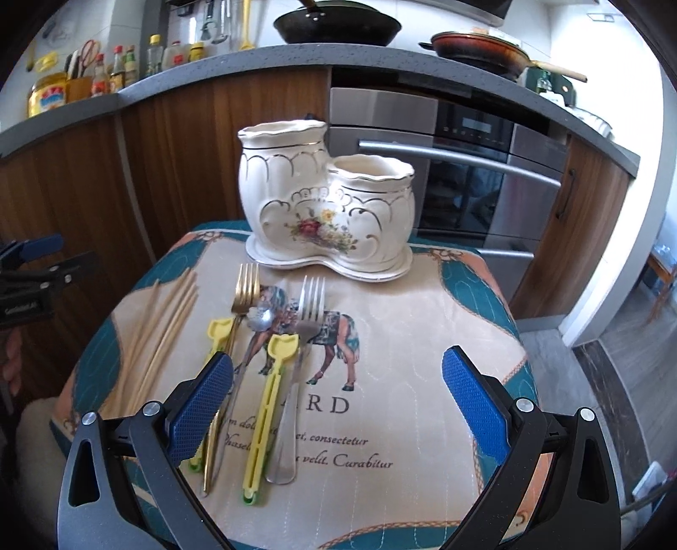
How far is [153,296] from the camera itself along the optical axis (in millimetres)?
239

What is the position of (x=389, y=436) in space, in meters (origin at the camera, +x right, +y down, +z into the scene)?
(0.033, 0.104, 0.148)

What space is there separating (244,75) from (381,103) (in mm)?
257

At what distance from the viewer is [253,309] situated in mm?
231

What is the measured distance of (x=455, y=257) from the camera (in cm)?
31.1

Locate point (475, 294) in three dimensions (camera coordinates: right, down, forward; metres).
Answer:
(0.150, 0.016, 0.258)

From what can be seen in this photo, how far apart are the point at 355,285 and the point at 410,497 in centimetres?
20.1

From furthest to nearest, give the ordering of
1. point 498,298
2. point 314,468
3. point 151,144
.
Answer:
point 151,144
point 498,298
point 314,468

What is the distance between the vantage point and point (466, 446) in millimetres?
136

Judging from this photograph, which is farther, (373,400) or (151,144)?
(151,144)

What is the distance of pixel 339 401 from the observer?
170 millimetres

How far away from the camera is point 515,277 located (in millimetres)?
651

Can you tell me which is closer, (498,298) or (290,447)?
(290,447)

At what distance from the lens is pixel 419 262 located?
30.1 centimetres

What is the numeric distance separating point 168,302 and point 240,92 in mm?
386

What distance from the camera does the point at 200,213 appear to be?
511 mm

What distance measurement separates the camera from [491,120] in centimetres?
39.3

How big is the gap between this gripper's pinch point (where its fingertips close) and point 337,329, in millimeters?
94

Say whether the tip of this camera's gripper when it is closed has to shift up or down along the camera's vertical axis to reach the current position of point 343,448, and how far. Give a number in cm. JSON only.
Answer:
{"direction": "down", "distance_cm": 7.1}

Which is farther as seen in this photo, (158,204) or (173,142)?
(158,204)

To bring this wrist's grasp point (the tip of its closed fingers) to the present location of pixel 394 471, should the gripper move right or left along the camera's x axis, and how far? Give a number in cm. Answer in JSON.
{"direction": "right", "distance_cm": 3.4}

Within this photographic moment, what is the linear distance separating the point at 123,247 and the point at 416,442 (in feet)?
2.149

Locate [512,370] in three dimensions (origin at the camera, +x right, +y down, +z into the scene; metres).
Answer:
(0.151, 0.079, 0.180)

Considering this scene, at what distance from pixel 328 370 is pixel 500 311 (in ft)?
0.620

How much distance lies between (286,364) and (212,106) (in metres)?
0.474

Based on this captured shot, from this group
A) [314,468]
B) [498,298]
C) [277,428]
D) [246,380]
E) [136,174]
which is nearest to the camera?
[314,468]

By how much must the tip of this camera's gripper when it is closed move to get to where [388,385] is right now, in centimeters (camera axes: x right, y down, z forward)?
(3.5, 4.1, 5.0)
